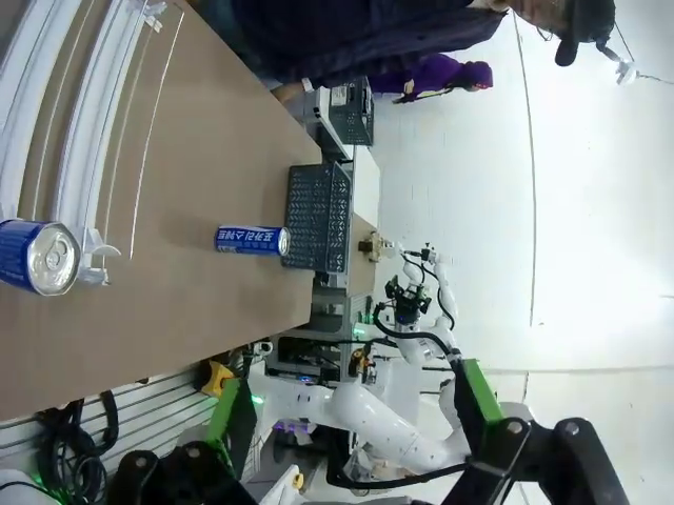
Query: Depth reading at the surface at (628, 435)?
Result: approx. 368.8 centimetres
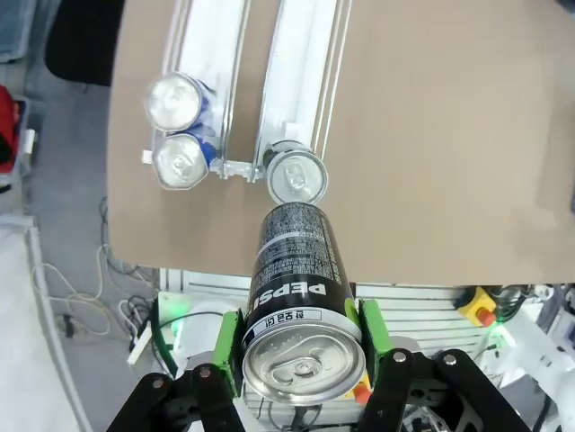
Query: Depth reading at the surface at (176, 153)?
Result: approx. 26.6 centimetres
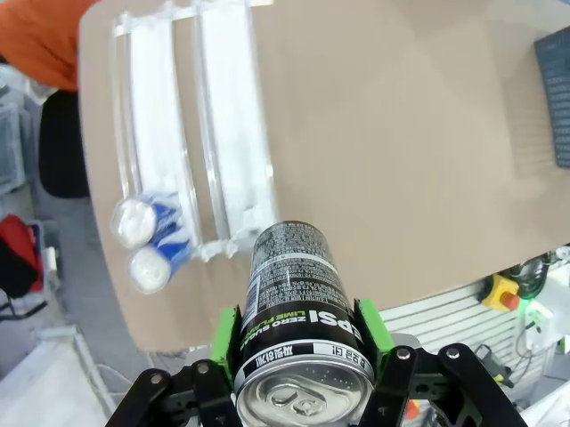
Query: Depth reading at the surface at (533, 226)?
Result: approx. 52.1 centimetres
